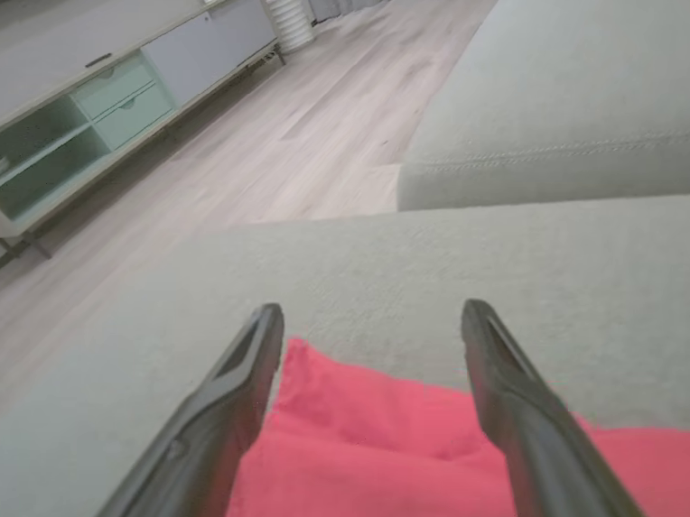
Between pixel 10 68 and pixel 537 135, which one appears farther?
pixel 10 68

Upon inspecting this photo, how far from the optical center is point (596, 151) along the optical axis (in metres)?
0.418

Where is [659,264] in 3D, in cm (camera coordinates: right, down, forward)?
(17.1, 0.3, 23.1)

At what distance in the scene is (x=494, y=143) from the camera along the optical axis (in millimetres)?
479

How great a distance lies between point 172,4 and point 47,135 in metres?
1.293

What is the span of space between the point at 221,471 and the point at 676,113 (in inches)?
18.88

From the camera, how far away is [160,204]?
1.835 m

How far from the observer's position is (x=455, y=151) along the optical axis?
0.506 meters

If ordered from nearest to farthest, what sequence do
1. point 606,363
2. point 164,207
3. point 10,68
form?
1. point 606,363
2. point 164,207
3. point 10,68

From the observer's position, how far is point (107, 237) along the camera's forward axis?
5.897ft

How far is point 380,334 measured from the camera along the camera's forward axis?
0.888ft

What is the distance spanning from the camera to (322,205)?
50.50 inches

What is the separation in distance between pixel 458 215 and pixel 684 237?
0.163m

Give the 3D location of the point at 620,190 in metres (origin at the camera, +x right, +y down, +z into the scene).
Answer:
(0.262, -0.065, 0.412)

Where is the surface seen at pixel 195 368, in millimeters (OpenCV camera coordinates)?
(-107, 79, 321)

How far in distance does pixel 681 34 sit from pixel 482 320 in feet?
1.782

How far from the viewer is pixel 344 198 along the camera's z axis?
1257mm

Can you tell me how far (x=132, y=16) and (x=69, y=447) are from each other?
2806 mm

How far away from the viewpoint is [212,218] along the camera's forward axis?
1.522m

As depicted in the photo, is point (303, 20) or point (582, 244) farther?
point (303, 20)

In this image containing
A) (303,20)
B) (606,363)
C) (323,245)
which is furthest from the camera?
(303,20)

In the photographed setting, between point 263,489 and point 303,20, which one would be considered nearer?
point 263,489

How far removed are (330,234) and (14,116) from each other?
192.3cm
